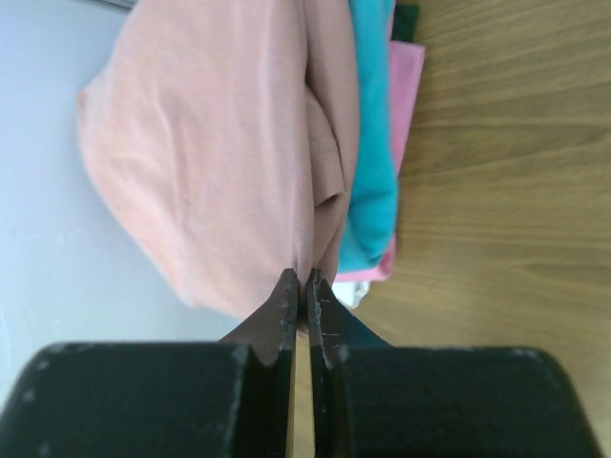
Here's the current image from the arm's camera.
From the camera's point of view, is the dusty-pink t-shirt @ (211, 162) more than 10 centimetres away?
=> Yes.
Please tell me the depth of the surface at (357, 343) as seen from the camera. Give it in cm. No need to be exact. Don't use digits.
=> Eight centimetres.
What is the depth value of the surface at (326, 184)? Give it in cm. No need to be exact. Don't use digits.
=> Fifteen centimetres.
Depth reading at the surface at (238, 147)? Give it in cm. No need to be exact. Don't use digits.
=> Nineteen centimetres.
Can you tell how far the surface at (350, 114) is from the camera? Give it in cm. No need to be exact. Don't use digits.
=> Sixteen centimetres.
